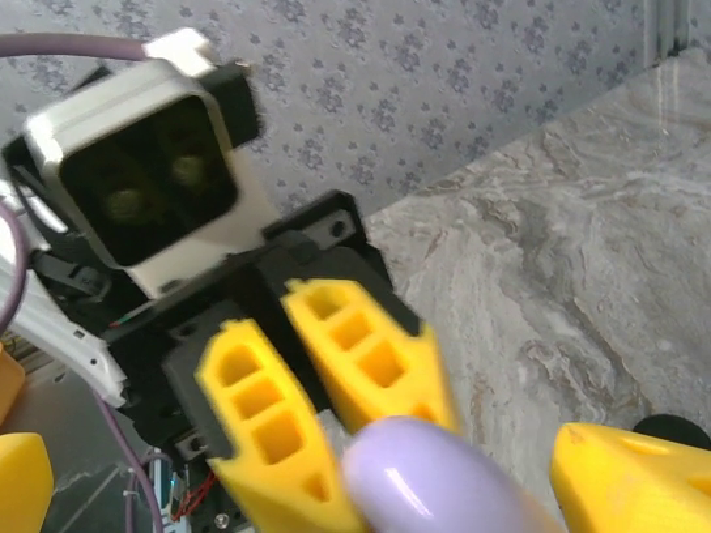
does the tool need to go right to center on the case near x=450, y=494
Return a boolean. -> true
